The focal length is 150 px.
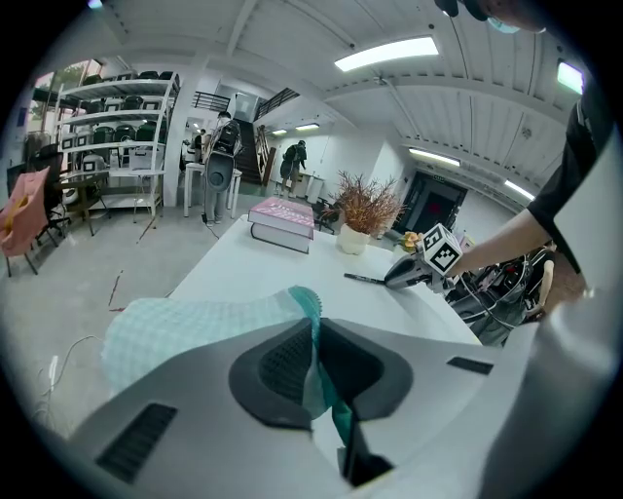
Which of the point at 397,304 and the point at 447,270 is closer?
the point at 447,270

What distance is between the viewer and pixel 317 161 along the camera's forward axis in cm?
397.6

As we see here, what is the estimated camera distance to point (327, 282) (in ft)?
1.021

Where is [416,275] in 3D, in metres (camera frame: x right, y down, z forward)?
(0.244, 0.062, 0.305)

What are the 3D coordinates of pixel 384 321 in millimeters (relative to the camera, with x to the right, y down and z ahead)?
(136, 138, 251)

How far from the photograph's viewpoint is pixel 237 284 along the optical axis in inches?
8.74

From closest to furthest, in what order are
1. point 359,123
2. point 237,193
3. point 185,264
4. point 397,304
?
point 397,304 → point 185,264 → point 237,193 → point 359,123

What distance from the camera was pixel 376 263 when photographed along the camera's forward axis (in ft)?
1.592

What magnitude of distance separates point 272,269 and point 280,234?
11.1 cm

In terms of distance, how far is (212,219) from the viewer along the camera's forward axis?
1869 millimetres

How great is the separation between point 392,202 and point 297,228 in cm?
28.7

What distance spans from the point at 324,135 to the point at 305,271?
4.766 meters

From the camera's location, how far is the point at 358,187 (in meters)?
0.395

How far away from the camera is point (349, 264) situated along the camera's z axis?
1.365 ft

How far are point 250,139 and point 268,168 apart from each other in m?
2.071

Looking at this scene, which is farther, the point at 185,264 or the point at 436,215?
the point at 436,215

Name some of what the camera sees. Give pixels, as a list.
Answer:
- pale mint checkered pencil pouch (186, 326)

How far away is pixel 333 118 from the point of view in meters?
3.184
